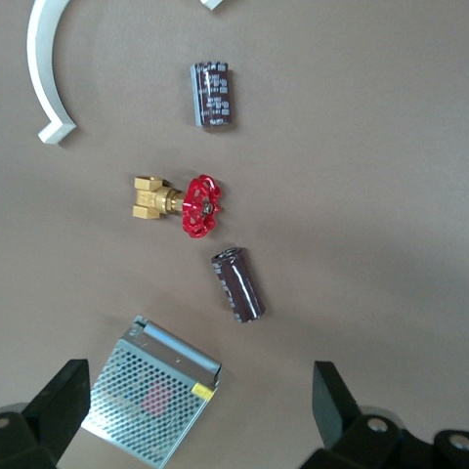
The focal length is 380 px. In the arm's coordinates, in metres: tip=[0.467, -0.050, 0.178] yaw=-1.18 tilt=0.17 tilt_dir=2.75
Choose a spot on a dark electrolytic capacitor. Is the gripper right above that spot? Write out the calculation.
Dark electrolytic capacitor: at (229, 263)
Spot straight below the gripper: (235, 271)
Gap right in the picture ≈ -0.005 m
Gap up in the picture ≈ 0.008 m
Picture right, in the arm's axes = (cos(yaw), sin(yaw)) = (cos(-1.18), sin(-1.18)) = (0.381, -0.925)
Picture up, in the arm's axes = (-sin(yaw), cos(yaw)) = (0.925, 0.381)
Move = gap right * picture right + gap up * picture up = -0.005 * (0.381, -0.925) + 0.008 * (0.925, 0.381) = (0.005, 0.008) m
Goal = tip + move = (0.467, -0.050) + (0.005, 0.008) = (0.472, -0.042) m
Distance to move = sqrt(0.005^2 + 0.008^2) = 0.009 m
Lined up (within 0.02 m)? 0.009 < 0.02, so yes
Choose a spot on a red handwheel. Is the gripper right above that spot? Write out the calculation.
Red handwheel: at (200, 205)
Spot straight below the gripper: (235, 271)
Gap right in the picture ≈ -0.025 m
Gap up in the picture ≈ 0.059 m
Picture right, in the arm's axes = (cos(yaw), sin(yaw)) = (cos(-1.18), sin(-1.18)) = (0.381, -0.925)
Picture up, in the arm's axes = (-sin(yaw), cos(yaw)) = (0.925, 0.381)
Move = gap right * picture right + gap up * picture up = -0.025 * (0.381, -0.925) + 0.059 * (0.925, 0.381) = (0.045, 0.046) m
Goal = tip + move = (0.467, -0.050) + (0.045, 0.046) = (0.512, -0.004) m
Distance to move = sqrt(0.045^2 + 0.046^2) = 0.064 m
Lined up (within 0.02 m)? 0.064 >= 0.02, so no
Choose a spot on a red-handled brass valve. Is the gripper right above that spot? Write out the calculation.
Red-handled brass valve: at (157, 199)
Spot straight below the gripper: (235, 271)
Gap right in the picture ≈ -0.065 m
Gap up in the picture ≈ 0.063 m
Picture right, in the arm's axes = (cos(yaw), sin(yaw)) = (cos(-1.18), sin(-1.18)) = (0.381, -0.925)
Picture up, in the arm's axes = (-sin(yaw), cos(yaw)) = (0.925, 0.381)
Move = gap right * picture right + gap up * picture up = -0.065 * (0.381, -0.925) + 0.063 * (0.925, 0.381) = (0.034, 0.084) m
Goal = tip + move = (0.467, -0.050) + (0.034, 0.084) = (0.501, 0.034) m
Distance to move = sqrt(0.034^2 + 0.084^2) = 0.091 m
Lined up (within 0.02 m)? 0.091 >= 0.02, so no
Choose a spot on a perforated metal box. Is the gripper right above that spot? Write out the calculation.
Perforated metal box: at (155, 385)
Spot straight below the gripper: (235, 271)
Gap right in the picture ≈ -0.075 m
Gap up in the picture ≈ -0.110 m
Picture right, in the arm's axes = (cos(yaw), sin(yaw)) = (cos(-1.18), sin(-1.18)) = (0.381, -0.925)
Picture up, in the arm's axes = (-sin(yaw), cos(yaw)) = (0.925, 0.381)
Move = gap right * picture right + gap up * picture up = -0.075 * (0.381, -0.925) + (-0.110) * (0.925, 0.381) = (-0.130, 0.027) m
Goal = tip + move = (0.467, -0.050) + (-0.130, 0.027) = (0.337, -0.023) m
Distance to move = sqrt((-0.130)^2 + 0.027^2) = 0.133 m
Lined up (within 0.02 m)? 0.133 >= 0.02, so no
